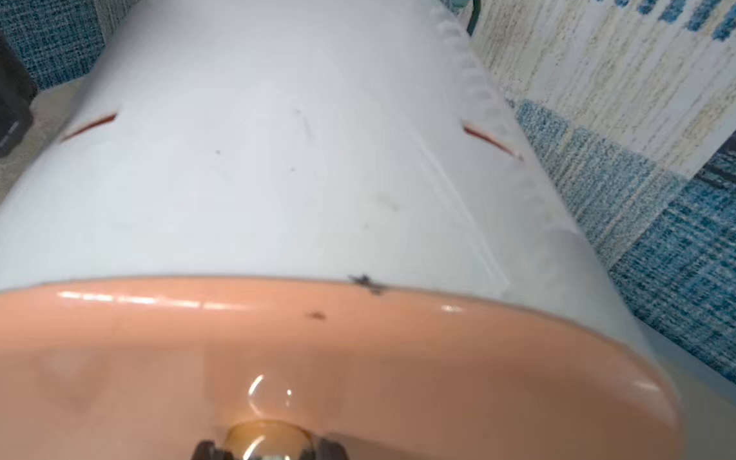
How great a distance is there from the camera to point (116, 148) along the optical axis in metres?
0.097

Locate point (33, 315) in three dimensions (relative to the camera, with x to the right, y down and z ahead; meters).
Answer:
(-0.062, 0.015, 0.070)

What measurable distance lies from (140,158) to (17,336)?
0.144ft

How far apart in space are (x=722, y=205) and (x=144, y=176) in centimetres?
41.4

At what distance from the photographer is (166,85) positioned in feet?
0.378

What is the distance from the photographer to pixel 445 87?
0.468 feet

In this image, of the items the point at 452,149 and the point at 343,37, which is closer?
the point at 452,149

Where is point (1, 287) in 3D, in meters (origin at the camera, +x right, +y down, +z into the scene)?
(-0.073, 0.011, 0.073)

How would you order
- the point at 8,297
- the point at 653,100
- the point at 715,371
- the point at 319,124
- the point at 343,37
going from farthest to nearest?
1. the point at 715,371
2. the point at 653,100
3. the point at 343,37
4. the point at 319,124
5. the point at 8,297

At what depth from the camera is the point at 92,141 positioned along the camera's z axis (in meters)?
0.101

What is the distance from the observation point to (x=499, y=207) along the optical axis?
11.2 cm

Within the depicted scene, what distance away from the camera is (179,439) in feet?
0.306

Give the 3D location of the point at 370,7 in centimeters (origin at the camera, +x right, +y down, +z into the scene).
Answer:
(0.0, -7.6, 16.1)

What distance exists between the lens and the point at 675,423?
106mm

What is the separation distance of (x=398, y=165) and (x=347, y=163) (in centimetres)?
1.3

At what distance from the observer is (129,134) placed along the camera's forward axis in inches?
3.95

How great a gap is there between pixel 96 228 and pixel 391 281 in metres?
0.061

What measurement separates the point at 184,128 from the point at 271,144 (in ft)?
0.080

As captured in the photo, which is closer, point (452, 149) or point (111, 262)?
point (111, 262)

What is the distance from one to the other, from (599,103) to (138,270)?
40.1 cm

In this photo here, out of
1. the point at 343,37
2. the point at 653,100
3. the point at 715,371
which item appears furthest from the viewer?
the point at 715,371

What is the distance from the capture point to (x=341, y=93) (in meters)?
0.116
